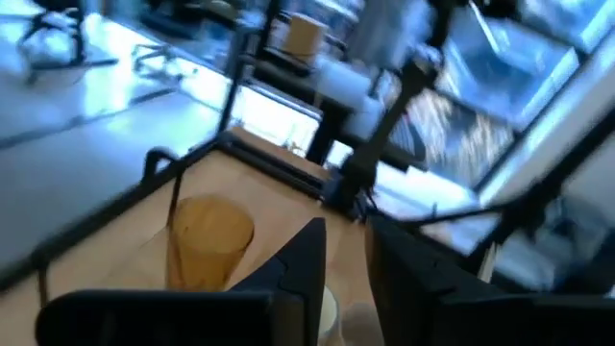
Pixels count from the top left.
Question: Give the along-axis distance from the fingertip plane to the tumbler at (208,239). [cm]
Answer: 21.5 cm

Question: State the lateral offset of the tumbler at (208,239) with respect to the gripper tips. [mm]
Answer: left 129 mm

